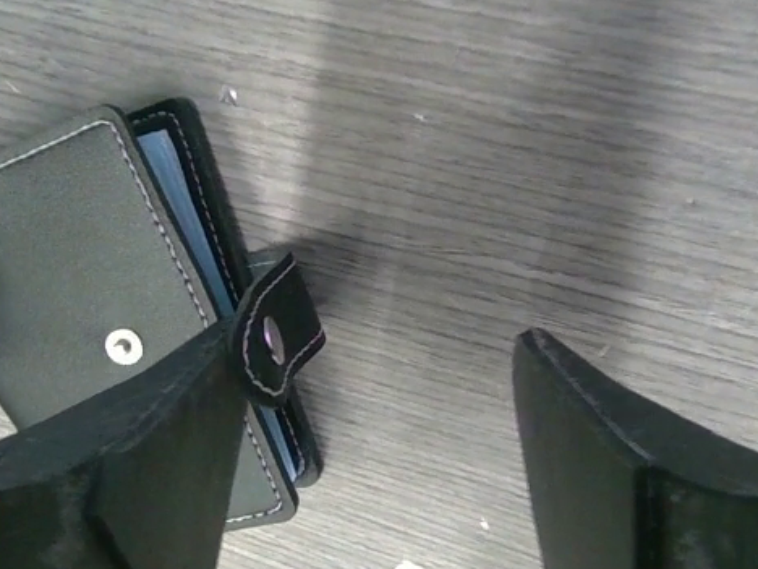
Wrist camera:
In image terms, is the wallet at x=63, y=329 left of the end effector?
yes
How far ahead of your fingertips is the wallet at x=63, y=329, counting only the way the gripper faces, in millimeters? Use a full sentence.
Measured along the approach axis, the fingertips are short of the wallet at x=63, y=329 by 11 mm.
